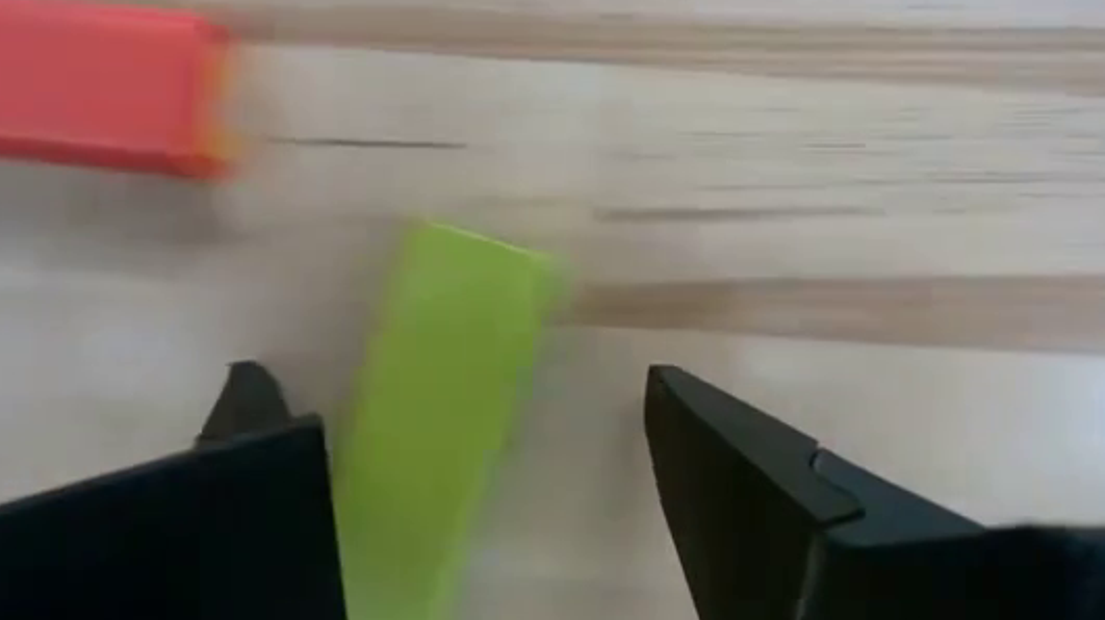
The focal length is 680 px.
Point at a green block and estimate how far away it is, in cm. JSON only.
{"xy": [446, 371], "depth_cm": 10.4}
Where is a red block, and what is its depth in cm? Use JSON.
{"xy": [30, 78], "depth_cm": 9.5}
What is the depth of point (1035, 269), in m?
0.12
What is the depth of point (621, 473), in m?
0.12
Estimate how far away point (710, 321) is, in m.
0.12
